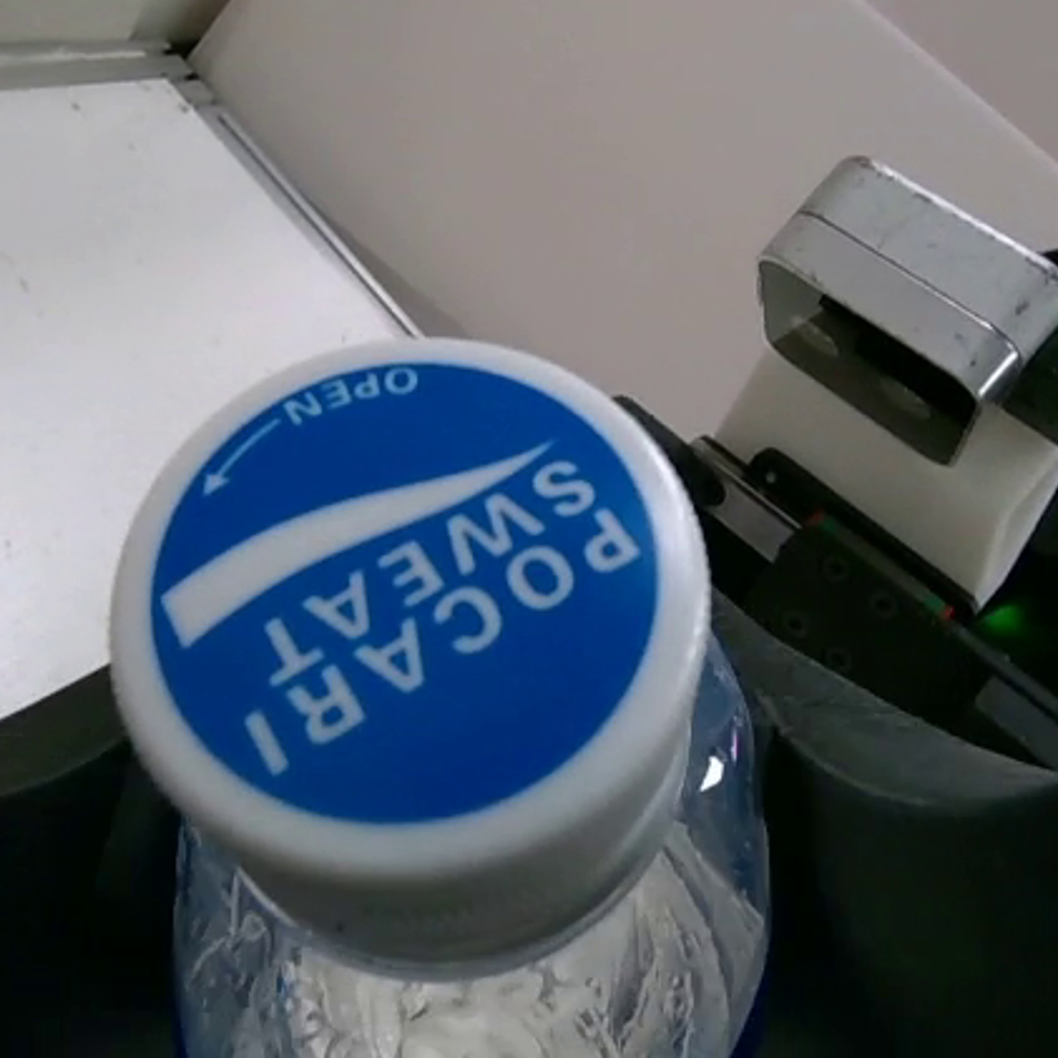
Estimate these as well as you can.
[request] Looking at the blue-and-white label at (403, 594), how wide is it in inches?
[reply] roughly 1.4 inches
